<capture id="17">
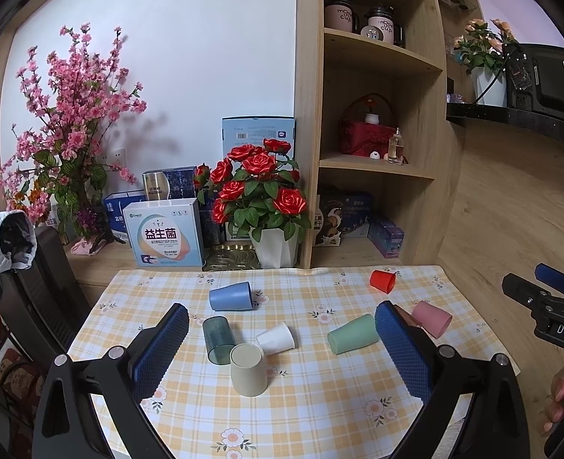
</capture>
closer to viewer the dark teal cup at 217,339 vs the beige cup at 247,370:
the beige cup
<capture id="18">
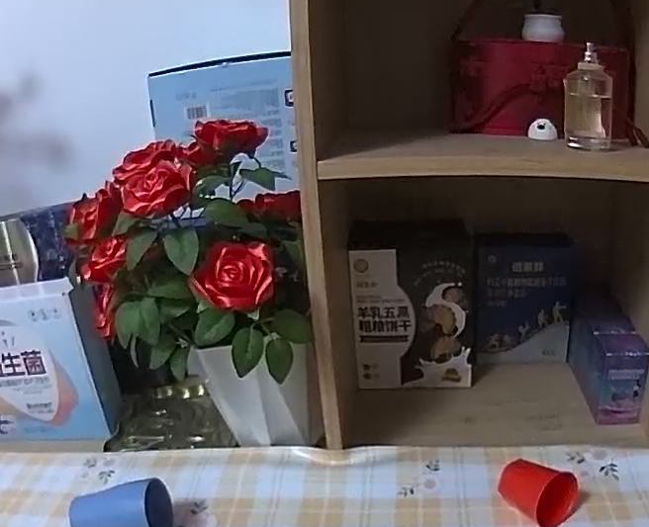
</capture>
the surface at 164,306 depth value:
62.2 cm
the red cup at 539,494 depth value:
54.5 cm
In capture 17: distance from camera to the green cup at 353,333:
44.3 cm
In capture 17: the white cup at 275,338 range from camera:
44.1 cm
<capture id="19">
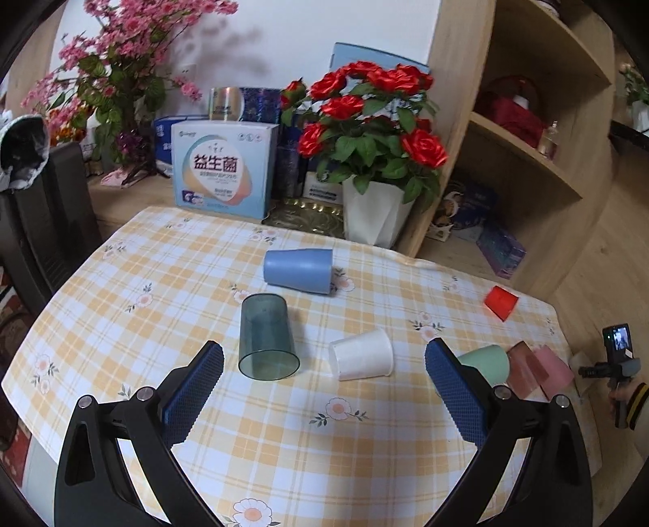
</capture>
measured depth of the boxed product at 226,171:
54.5 cm
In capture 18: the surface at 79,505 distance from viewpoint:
59.6 cm
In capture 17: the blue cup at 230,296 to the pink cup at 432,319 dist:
52.4 cm
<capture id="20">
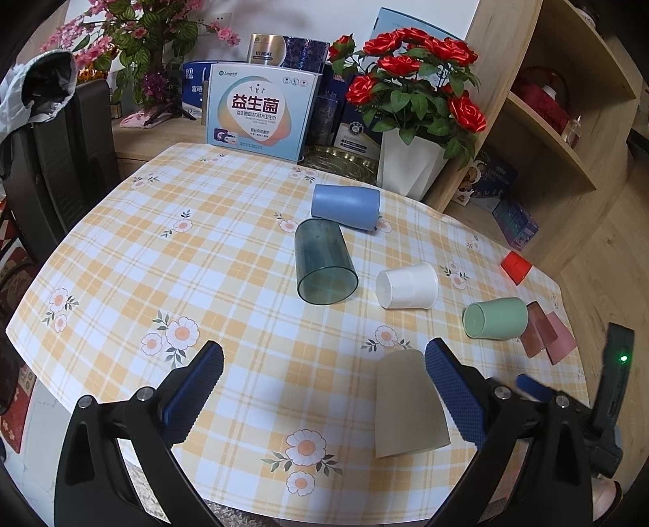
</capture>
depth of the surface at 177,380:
7.5 cm
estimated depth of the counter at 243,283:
29.9 cm
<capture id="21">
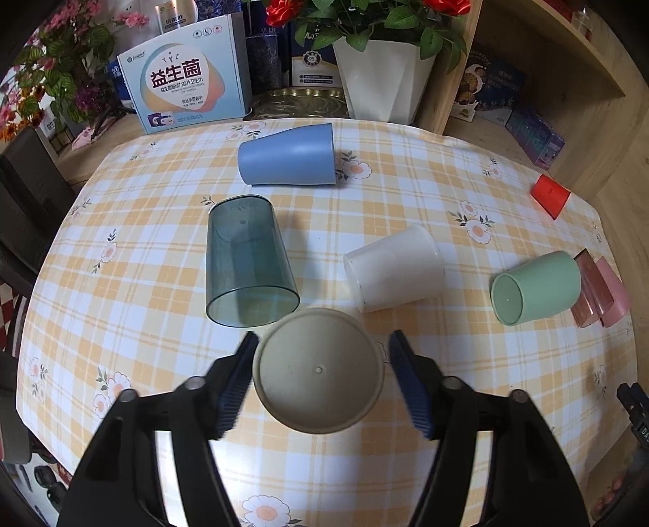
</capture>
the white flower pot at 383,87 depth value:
30.2 cm
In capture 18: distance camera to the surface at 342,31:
83.0 cm
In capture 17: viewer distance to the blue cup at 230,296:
54.8 cm
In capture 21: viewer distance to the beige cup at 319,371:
9.2 cm
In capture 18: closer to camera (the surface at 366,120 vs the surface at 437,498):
the surface at 437,498
